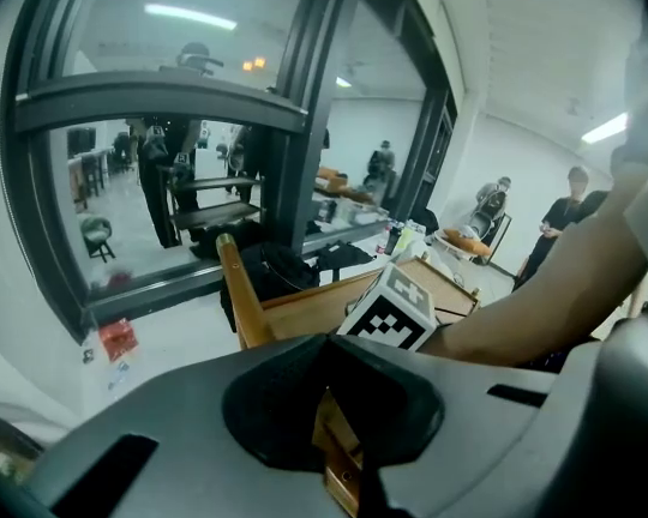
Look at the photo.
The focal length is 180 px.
The spot at pixel x=226, y=299 appears at a camera distance of 0.60 metres.
Checking the spot at pixel x=418, y=127 against the spot at pixel x=316, y=235, the farther from the camera turns out to be the spot at pixel x=418, y=127.
The distance between the lens and the spot at pixel x=309, y=326 is 0.33 metres.
The direct distance between the spot at pixel x=316, y=235 and the spot at pixel x=309, y=326 works out to 0.92 metres.
The spot at pixel x=388, y=256 is at a depth of 1.29 metres.
In this image, the depth of the spot at pixel x=427, y=193 is roughly 2.39 metres.
